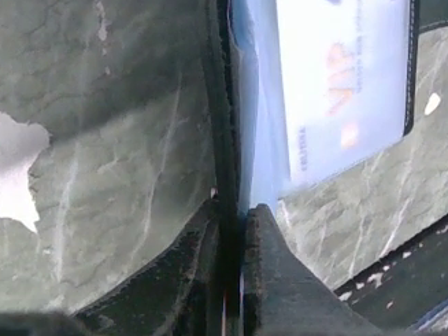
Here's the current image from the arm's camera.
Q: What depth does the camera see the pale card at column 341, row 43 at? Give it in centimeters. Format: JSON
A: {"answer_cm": 18.8}
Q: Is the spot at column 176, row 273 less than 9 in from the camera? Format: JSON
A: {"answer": true}
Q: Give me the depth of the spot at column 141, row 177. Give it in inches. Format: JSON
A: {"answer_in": 7.4}
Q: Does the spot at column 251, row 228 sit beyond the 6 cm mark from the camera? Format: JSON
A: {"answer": true}
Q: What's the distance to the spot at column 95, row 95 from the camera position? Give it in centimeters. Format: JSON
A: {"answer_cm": 16.8}
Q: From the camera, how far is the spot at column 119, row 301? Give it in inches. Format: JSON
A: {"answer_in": 3.4}
